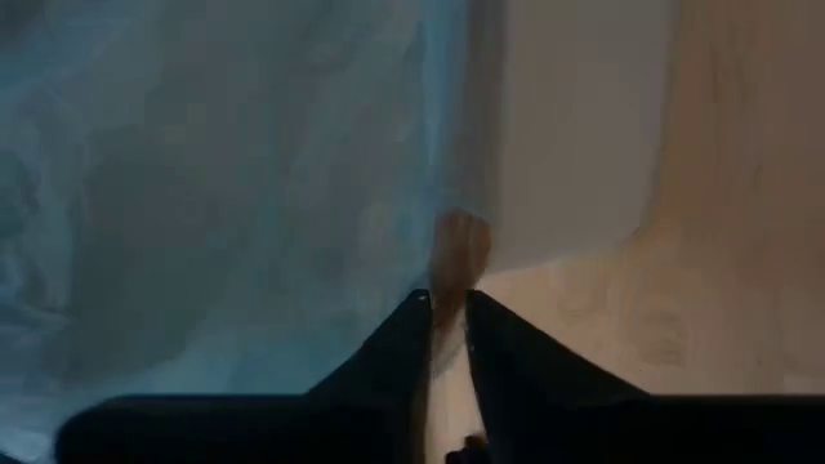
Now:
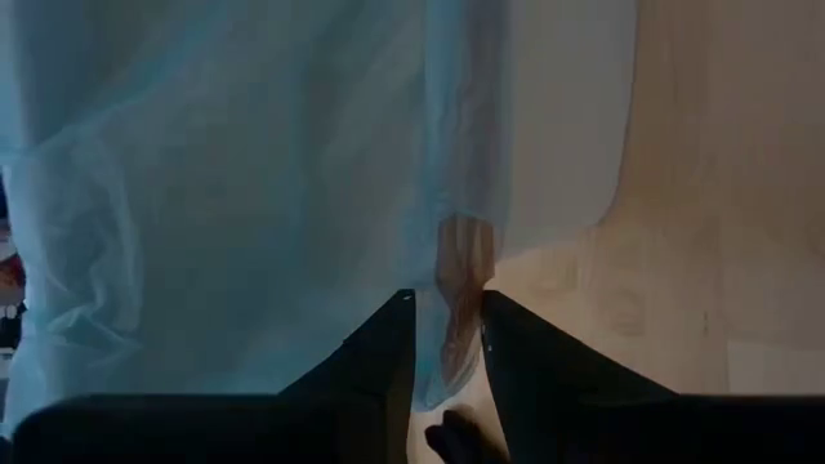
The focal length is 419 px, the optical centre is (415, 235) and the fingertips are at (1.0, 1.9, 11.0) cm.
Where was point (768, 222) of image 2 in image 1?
out of view
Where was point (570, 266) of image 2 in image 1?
[599, 286]
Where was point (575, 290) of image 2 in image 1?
[605, 314]
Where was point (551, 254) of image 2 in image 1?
[575, 271]
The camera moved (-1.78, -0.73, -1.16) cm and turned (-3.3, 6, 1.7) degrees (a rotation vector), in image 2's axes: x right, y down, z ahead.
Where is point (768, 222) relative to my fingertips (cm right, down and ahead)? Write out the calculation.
Match in image 1: out of view, so can't triangulate
Depth ≈ 21.3 cm
Right of the camera ≈ 18.3 cm
Down from the camera ≈ -0.7 cm
From the fingertips = (right, down, depth) - fingertips = (18.3, -0.7, 21.3) - (1.0, 1.9, 11.0) = (17.3, -2.6, 10.3) cm
Is that point where the fingertips would close? no
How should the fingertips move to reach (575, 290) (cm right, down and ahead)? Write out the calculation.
Match in image 1: (605, 314)
Lens distortion: small
Corrected for the turn = (605, 314) rotated by (3.3, -6, -1.7) degrees = (555, 282)
Disparity in x = 555 - 575 = -20 px
Pixels from centre = 555 - 415 = 140 px
Depth = (focal length × move right - pixels from centre × move ahead) / disparity = (419 × (-1.78) - 140 × (-1.16)) / (-20) = (-745.82 - (-162.4)) / (-20) = -583.42 / (-20) = 29.2 cm
Right of the camera = (x - centre x) × depth / focal length = (575 - 415) × 29.2 / 419 = 11.2 cm
Down from the camera = (y - centre y) × depth / focal length = (290 - 235) × 29.2 / 419 = 3.8 cm
From the fingertips = (right, down, depth) - fingertips = (11.2, 3.8, 29.2) - (1.0, 1.9, 11.0) = (10.2, 1.9, 18.2) cm
Is that point where the fingertips would close? no
